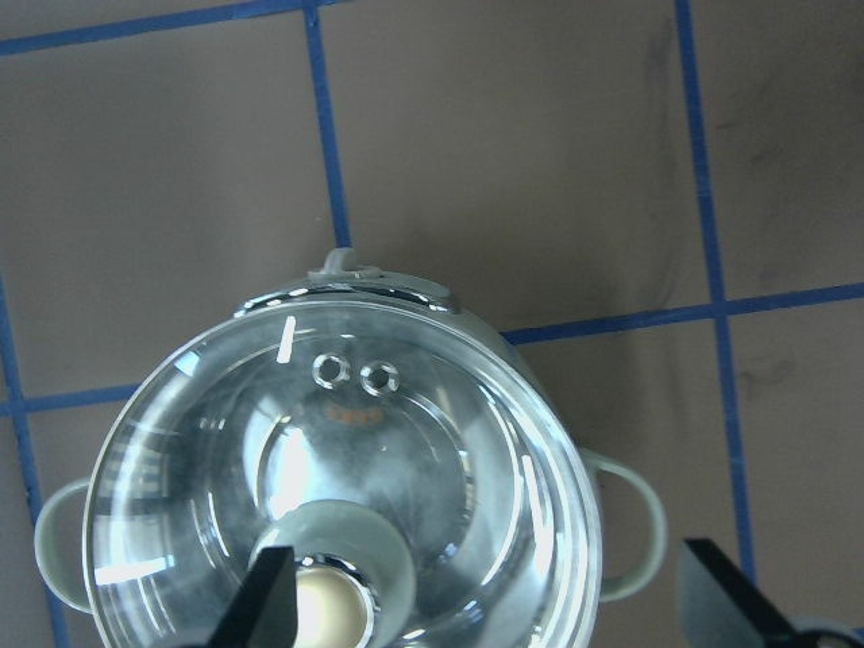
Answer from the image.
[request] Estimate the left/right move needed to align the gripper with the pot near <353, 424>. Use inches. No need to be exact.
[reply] left 2
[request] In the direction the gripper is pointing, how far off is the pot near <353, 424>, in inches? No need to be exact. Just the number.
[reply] 7
